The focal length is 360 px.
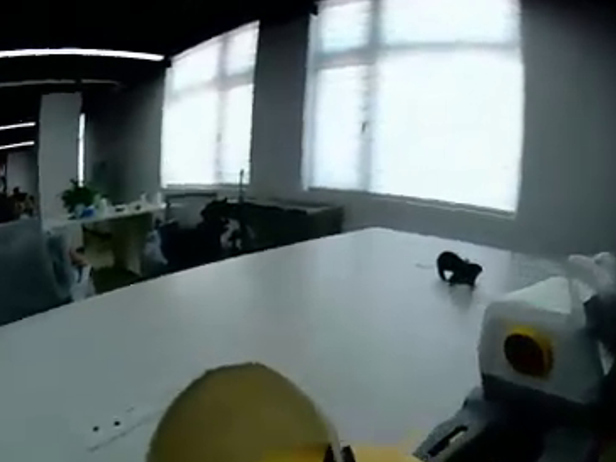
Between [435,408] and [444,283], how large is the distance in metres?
0.65

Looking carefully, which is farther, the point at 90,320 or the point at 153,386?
the point at 90,320

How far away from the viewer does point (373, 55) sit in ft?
8.33

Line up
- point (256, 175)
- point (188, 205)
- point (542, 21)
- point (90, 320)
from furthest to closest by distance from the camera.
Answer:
point (256, 175) → point (188, 205) → point (542, 21) → point (90, 320)

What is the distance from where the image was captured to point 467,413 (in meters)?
0.17

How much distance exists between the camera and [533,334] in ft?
0.44

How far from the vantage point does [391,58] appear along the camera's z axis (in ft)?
8.03

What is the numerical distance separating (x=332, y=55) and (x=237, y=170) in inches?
56.61

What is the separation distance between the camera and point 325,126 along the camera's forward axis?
2.88 meters

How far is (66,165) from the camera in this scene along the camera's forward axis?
457.6 centimetres

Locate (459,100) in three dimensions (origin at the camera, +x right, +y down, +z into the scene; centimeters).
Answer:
(99.8, -92.4, 217.8)

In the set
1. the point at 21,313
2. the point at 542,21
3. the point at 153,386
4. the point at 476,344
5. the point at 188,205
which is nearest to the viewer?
the point at 153,386

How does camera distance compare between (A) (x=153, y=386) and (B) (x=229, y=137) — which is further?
(B) (x=229, y=137)

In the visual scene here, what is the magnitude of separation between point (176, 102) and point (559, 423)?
182.48 inches

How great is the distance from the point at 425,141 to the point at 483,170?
45.5 cm

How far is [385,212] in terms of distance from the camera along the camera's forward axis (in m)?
2.58

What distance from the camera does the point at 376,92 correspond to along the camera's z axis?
8.405 feet

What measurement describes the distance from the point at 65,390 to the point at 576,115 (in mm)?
2528

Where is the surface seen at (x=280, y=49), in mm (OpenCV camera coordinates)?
(-270, -1680, 2998)

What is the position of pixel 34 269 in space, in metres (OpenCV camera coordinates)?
(-0.908, 0.080, 0.930)

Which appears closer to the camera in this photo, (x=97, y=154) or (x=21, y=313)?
(x=21, y=313)

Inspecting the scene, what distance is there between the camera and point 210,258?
8.867ft

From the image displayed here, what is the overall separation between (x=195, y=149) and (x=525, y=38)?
339.2 cm
